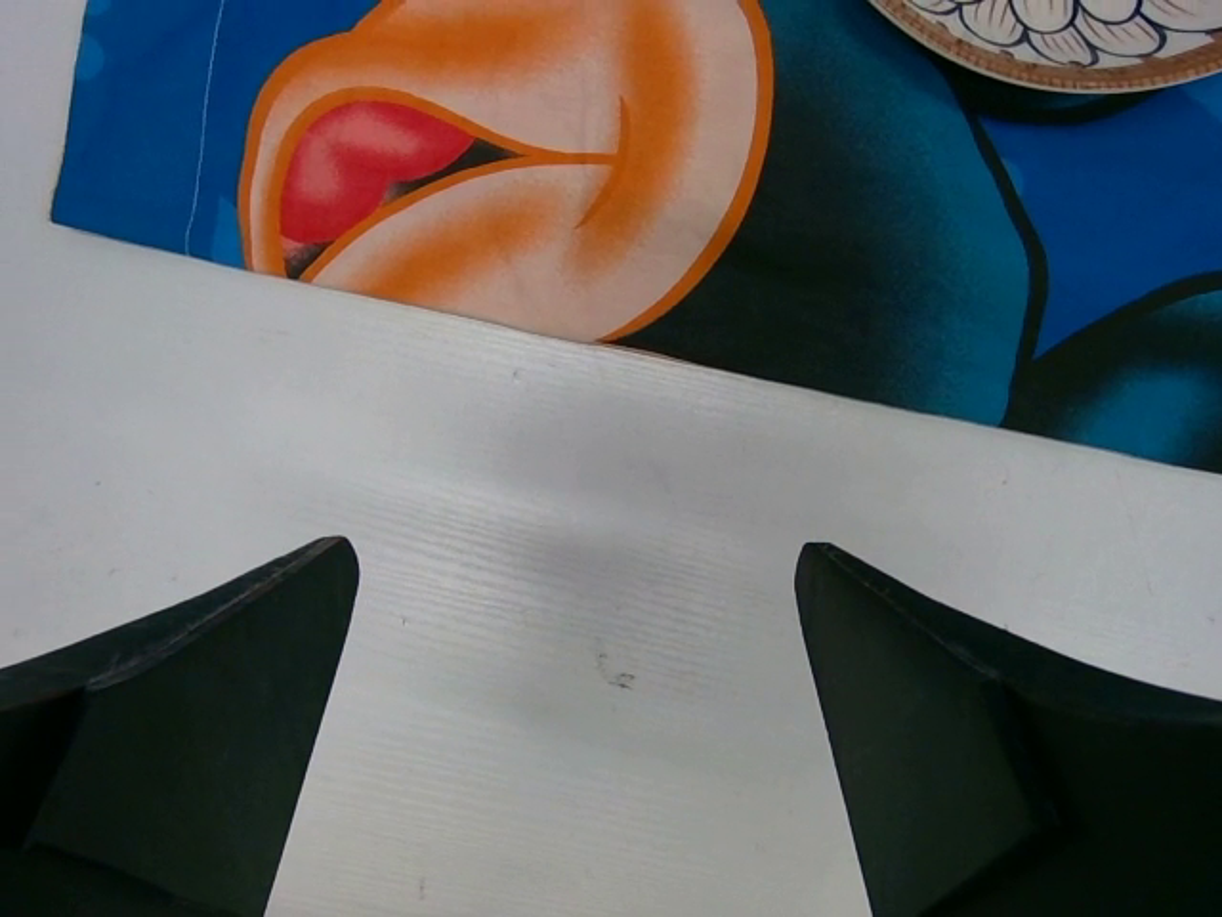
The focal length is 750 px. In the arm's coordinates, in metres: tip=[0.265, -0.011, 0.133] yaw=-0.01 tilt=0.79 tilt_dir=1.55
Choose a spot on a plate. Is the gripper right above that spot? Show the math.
Plate: at (1066, 46)
Where the gripper would land: (586, 487)
Offset right in the image: about 0.153 m
Offset up in the image: about 0.144 m
Image right, in the arm's axes = (cos(yaw), sin(yaw)) = (cos(-0.01), sin(-0.01)) = (1.000, -0.010)
Image up, in the arm's axes = (-sin(yaw), cos(yaw)) = (0.010, 1.000)
Move = offset right * image right + offset up * image up = 0.153 * (1.000, -0.010) + 0.144 * (0.010, 1.000) = (0.154, 0.142) m
New position = tip + move = (0.265, -0.011) + (0.154, 0.142) = (0.419, 0.131) m
Length of the move = sqrt(0.154^2 + 0.142^2) = 0.209 m
Lined up (within 0.02 m)? 0.209 >= 0.02, so no
